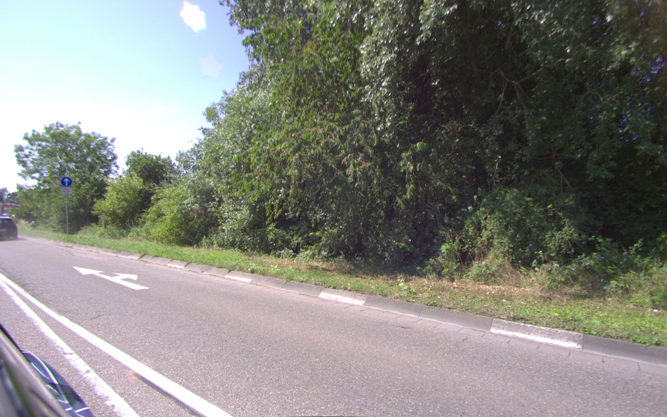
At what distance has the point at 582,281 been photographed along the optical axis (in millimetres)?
7110

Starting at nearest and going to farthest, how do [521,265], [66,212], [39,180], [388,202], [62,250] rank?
[521,265] < [388,202] < [62,250] < [66,212] < [39,180]

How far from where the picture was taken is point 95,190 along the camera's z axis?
2950 centimetres

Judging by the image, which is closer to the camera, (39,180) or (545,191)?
(545,191)

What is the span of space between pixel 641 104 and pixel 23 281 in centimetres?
1452

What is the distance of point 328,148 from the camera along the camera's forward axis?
9.47 meters

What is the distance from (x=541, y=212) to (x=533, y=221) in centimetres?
77

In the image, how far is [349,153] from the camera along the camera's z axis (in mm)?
9294

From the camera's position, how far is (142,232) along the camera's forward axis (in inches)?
773

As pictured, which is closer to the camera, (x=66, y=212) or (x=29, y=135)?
(x=66, y=212)

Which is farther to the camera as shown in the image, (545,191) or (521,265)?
(545,191)

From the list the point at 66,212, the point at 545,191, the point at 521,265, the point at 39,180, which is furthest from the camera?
the point at 39,180

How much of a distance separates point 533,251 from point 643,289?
75.5 inches

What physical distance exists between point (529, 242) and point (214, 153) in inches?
467

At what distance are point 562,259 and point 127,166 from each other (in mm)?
41669

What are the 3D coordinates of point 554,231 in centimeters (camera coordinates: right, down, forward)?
(511, 53, 783)

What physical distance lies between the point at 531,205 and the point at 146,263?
422 inches

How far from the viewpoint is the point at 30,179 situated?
3185 cm

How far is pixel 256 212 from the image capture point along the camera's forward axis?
42.6 feet

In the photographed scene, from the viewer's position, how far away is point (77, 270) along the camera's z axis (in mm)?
9391

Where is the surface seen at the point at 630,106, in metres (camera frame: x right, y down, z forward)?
(6.72, -2.17, 7.70)

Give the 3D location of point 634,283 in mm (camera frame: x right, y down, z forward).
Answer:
(5863, 1415, 6630)

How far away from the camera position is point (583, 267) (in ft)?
23.5
